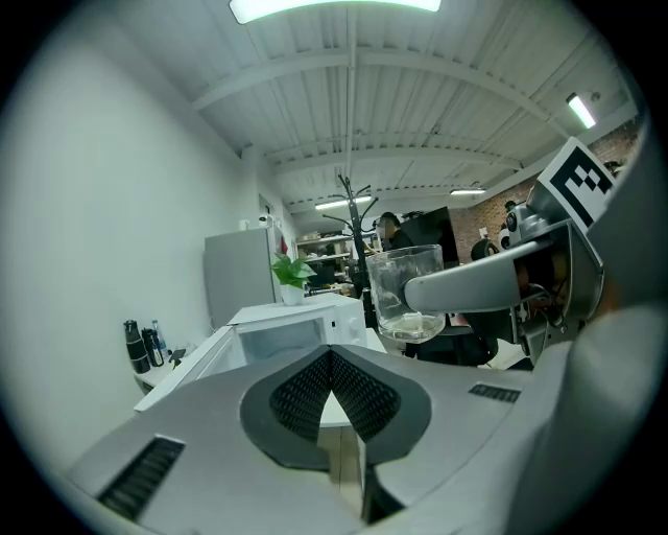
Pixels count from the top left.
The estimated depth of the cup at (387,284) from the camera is 13 cm.
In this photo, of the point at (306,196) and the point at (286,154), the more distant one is the point at (306,196).
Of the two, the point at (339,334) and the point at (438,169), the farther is the point at (438,169).
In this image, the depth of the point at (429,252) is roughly 12 cm.
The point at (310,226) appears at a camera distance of 402 cm.
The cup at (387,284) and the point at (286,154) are 264 cm apart.
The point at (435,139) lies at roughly 188 cm from the camera.
